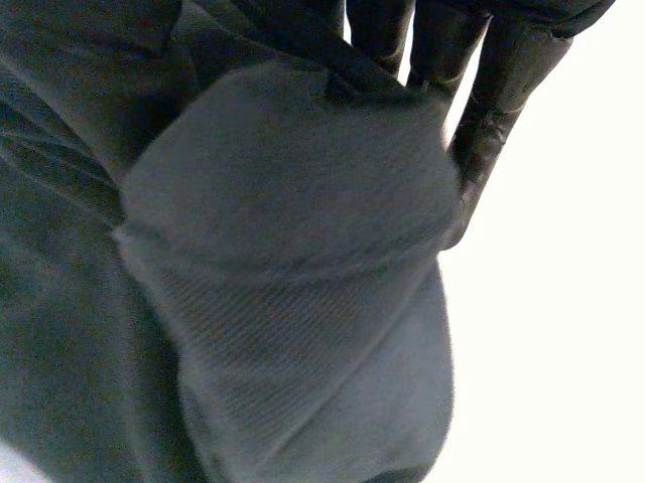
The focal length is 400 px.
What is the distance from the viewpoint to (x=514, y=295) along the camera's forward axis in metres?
0.471

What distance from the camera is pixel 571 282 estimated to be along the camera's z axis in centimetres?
45.6

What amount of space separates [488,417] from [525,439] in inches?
1.71

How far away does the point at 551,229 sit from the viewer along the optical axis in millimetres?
471

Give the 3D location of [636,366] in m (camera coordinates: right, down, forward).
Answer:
(0.344, 0.140, 0.426)

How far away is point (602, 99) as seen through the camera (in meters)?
0.479

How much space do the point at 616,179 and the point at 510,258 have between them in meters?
0.150

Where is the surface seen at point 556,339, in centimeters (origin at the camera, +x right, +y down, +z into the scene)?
(27.2, 11.6, 45.1)

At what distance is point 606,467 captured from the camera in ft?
1.376

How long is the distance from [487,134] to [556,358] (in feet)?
1.412

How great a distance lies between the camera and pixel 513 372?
458mm

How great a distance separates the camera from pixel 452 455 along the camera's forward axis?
462 mm

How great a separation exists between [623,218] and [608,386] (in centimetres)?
19.0

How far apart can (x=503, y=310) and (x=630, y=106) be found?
0.288 meters

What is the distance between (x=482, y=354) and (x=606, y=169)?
264mm

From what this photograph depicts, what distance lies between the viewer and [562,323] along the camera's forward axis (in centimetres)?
45.2

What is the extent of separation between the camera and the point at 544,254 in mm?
469

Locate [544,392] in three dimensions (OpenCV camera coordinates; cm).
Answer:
(25.6, 17.6, 44.6)
